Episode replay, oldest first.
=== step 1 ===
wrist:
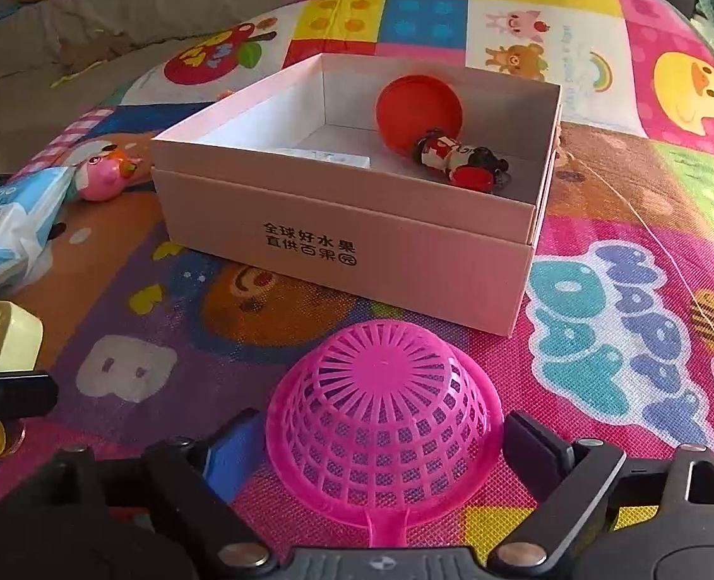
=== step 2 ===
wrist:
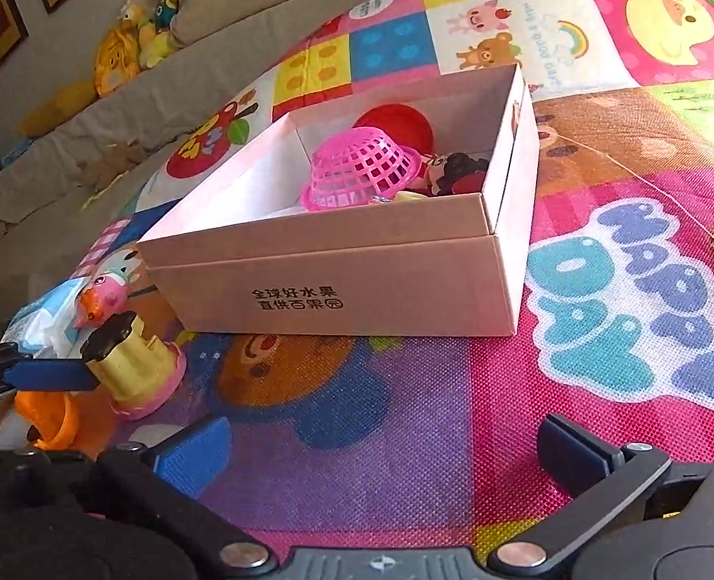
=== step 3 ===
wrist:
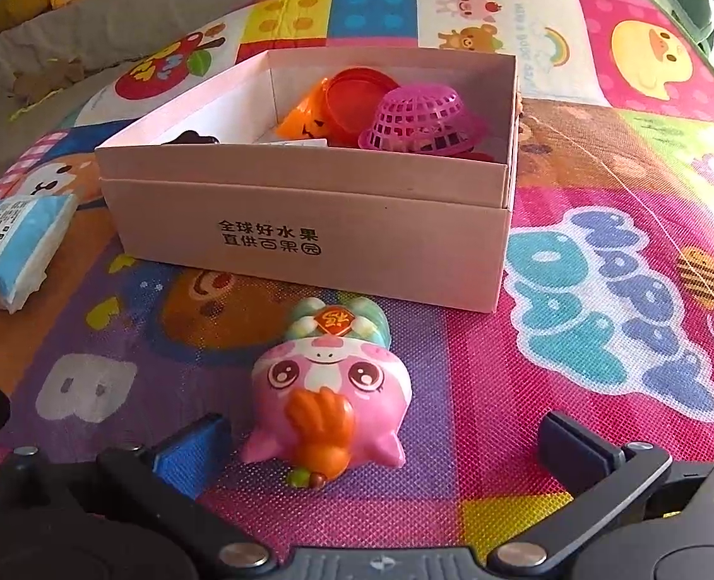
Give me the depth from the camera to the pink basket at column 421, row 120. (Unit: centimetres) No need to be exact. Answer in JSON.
{"result_cm": 27}
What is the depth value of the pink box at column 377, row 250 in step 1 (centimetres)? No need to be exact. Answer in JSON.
{"result_cm": 21}
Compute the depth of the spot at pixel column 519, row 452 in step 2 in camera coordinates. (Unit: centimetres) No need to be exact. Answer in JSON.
{"result_cm": 15}
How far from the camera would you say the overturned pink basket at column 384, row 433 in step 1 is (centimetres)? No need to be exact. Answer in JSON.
{"result_cm": 12}
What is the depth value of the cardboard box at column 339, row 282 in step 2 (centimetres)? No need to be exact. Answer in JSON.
{"result_cm": 21}
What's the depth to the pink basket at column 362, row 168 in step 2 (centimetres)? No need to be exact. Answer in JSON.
{"result_cm": 28}
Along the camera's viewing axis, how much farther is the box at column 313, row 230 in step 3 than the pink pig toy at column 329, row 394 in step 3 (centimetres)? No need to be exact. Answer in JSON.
{"result_cm": 8}
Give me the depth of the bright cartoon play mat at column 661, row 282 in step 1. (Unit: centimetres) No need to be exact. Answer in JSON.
{"result_cm": 23}
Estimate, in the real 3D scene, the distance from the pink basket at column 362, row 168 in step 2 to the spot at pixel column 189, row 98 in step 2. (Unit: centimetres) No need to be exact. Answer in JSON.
{"result_cm": 133}
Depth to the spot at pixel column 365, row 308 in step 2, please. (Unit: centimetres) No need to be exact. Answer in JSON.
{"result_cm": 21}
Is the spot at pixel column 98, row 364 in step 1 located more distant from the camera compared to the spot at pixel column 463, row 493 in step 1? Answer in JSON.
{"result": true}
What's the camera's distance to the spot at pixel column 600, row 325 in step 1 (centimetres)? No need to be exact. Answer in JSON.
{"result_cm": 21}
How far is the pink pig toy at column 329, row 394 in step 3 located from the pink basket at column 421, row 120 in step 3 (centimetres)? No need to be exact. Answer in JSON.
{"result_cm": 20}
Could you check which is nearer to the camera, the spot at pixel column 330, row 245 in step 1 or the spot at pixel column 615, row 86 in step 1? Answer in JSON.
{"result": "spot at pixel column 330, row 245 in step 1"}
